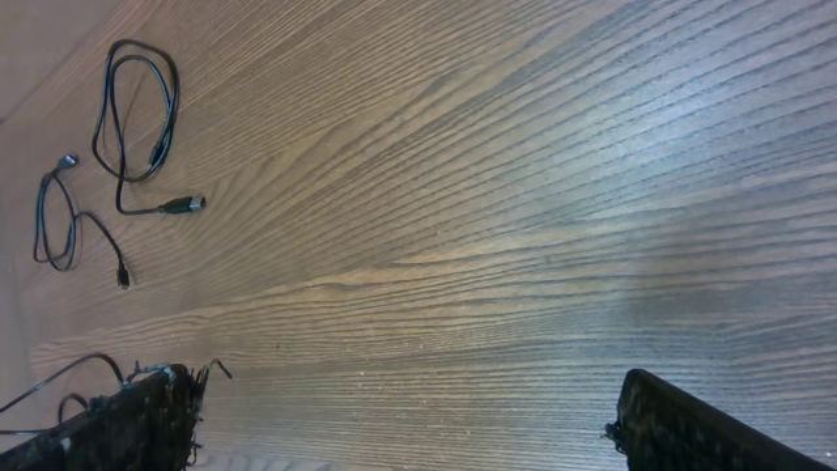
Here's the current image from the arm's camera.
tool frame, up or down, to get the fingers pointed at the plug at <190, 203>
down
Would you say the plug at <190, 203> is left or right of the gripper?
left
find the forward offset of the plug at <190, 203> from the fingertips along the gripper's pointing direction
33.8 centimeters
